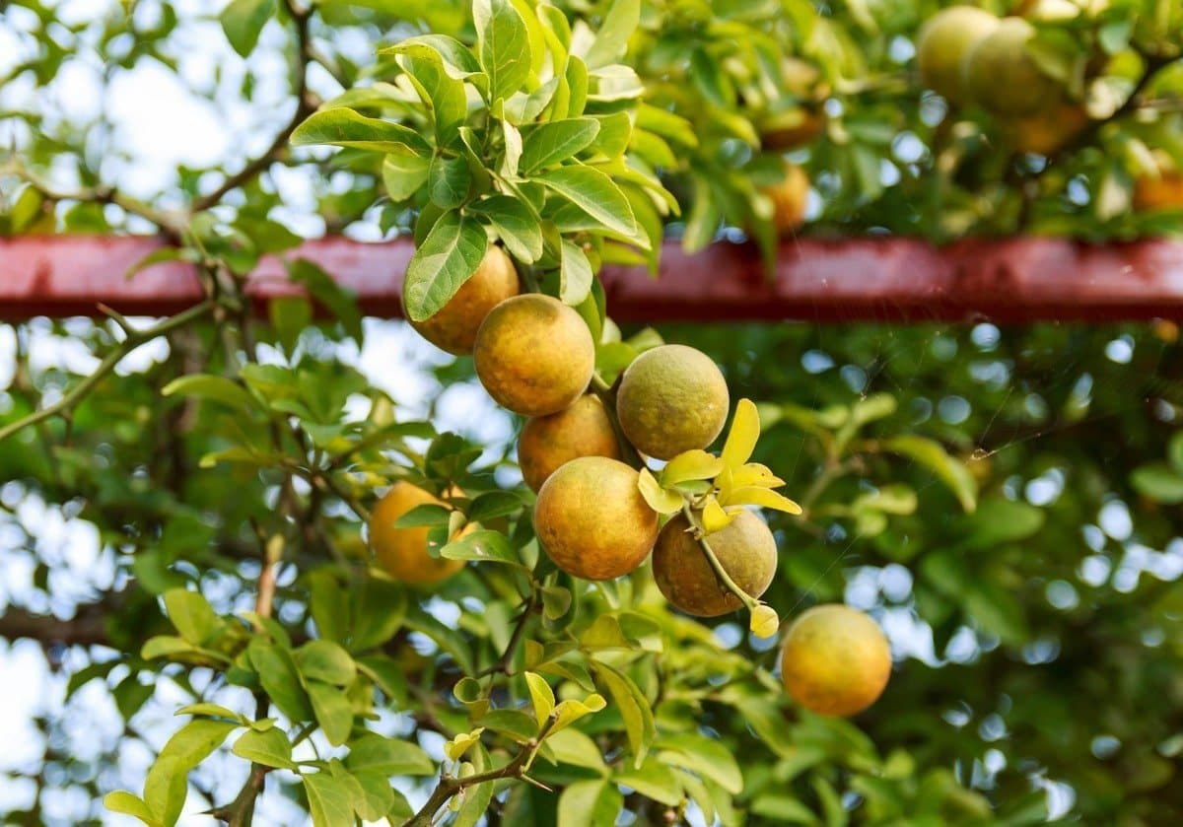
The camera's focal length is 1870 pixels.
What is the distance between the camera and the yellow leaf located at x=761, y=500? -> around 23.6in
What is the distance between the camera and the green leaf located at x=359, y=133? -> around 24.1in
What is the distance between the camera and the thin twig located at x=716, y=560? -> around 23.4in
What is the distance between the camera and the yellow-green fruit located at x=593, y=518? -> around 23.2in
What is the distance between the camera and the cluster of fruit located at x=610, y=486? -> around 23.4in
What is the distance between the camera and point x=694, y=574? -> around 23.8in
